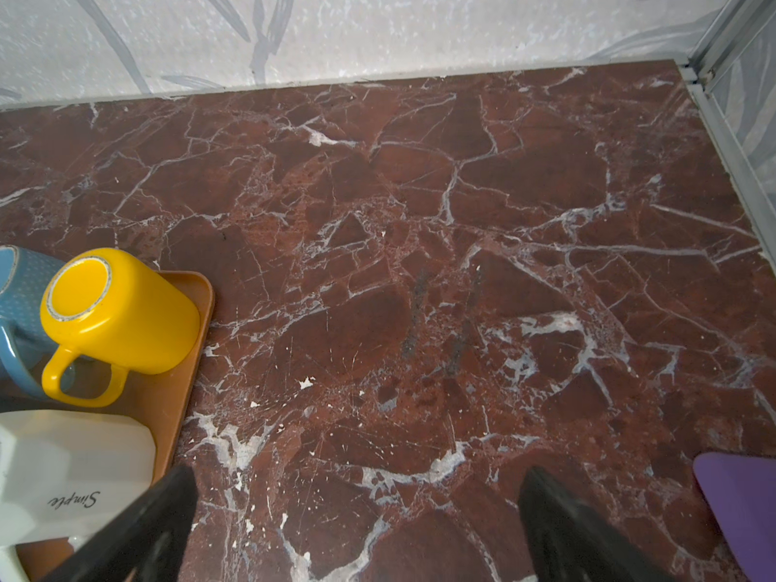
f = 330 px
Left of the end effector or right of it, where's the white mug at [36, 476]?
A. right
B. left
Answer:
B
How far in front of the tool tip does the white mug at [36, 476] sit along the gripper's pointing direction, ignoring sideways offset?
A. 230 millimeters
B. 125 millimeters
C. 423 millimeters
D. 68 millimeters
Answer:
D
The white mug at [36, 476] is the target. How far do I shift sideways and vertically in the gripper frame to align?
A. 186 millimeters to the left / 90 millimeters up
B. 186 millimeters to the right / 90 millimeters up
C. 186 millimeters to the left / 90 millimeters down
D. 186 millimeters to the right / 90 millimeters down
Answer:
C
